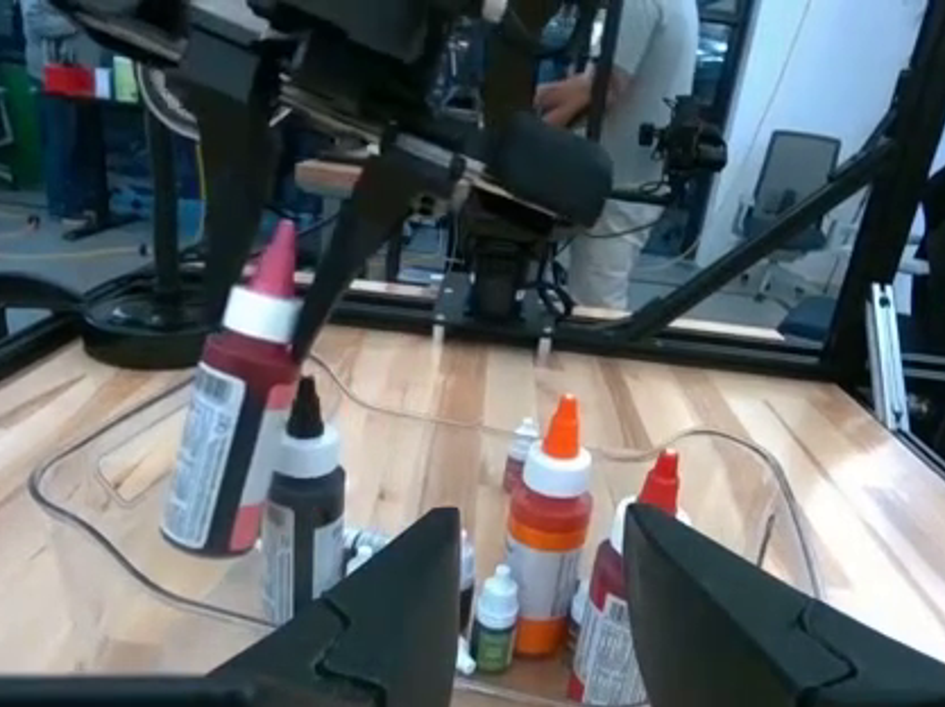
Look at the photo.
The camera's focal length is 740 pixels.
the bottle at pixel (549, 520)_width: 0.034 m
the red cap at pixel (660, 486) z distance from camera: 0.269 m
